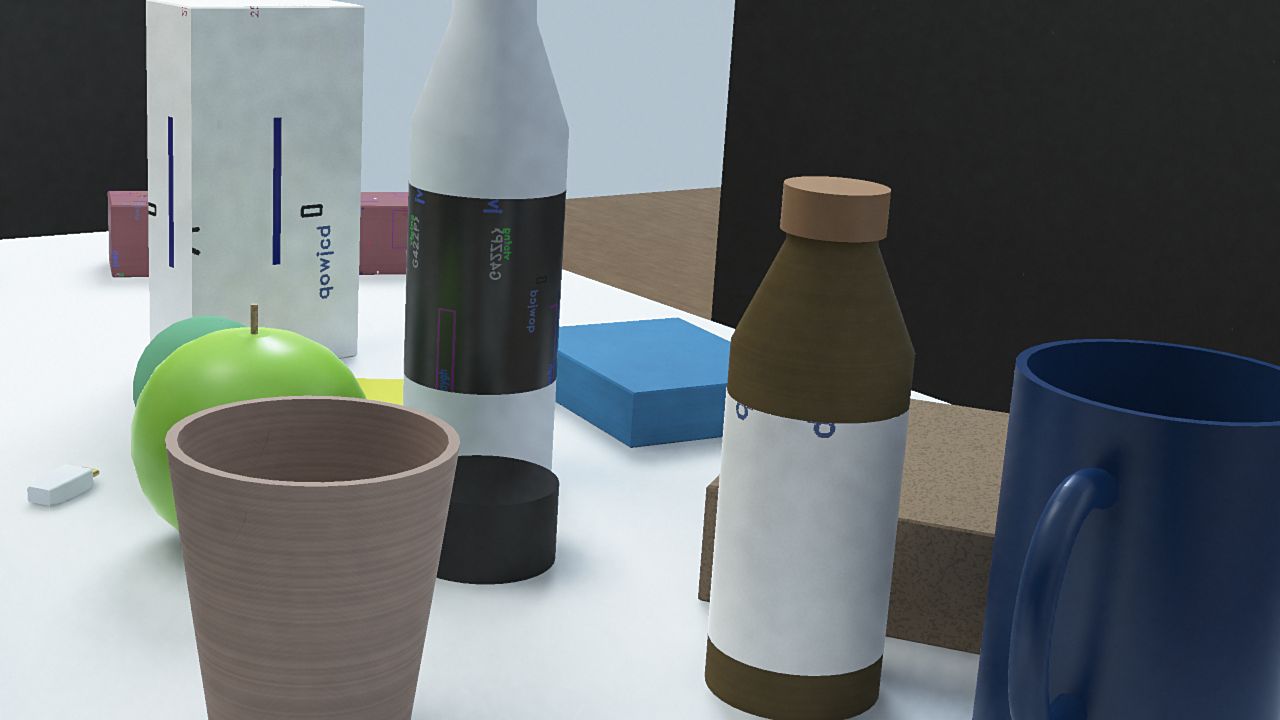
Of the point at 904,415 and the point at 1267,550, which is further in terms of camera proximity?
the point at 904,415

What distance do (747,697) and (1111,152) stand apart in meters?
0.71

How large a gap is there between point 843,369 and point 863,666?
3.62 inches

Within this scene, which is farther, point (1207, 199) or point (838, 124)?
point (838, 124)

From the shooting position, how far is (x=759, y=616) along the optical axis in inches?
19.94

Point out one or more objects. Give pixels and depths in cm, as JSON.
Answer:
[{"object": "bottle", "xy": [811, 466], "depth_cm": 49.1}, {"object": "cup", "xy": [311, 554], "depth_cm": 43.6}]

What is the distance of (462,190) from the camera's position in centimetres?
64.9

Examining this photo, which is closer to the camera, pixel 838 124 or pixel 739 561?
pixel 739 561

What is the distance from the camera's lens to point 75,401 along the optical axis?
76.1cm

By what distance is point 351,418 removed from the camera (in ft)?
1.64

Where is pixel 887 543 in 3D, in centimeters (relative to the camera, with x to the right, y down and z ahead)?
(7.1, 5.3, 50.9)

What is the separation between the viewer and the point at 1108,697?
1.513 ft

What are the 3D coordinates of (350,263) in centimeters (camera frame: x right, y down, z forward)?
(-13.7, -4.6, 84.2)

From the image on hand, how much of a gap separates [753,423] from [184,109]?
1.235 feet

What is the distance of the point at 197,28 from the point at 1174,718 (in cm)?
50.0

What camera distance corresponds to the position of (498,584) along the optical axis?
0.60 m

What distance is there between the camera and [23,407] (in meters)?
0.75

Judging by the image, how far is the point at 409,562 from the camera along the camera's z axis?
453 millimetres
